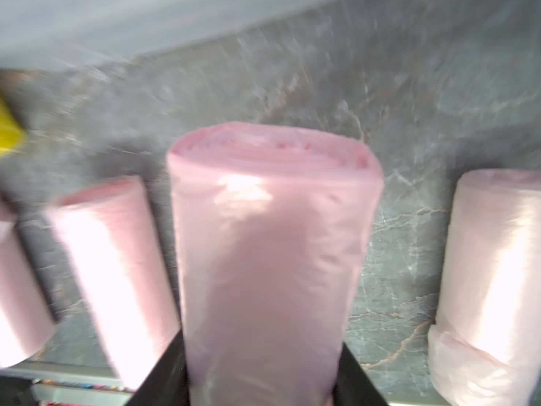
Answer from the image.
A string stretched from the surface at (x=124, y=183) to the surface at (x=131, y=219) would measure 1.0 inches.
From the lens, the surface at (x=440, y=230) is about 6.7 inches away.
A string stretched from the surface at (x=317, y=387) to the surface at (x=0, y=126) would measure 8.8 inches.
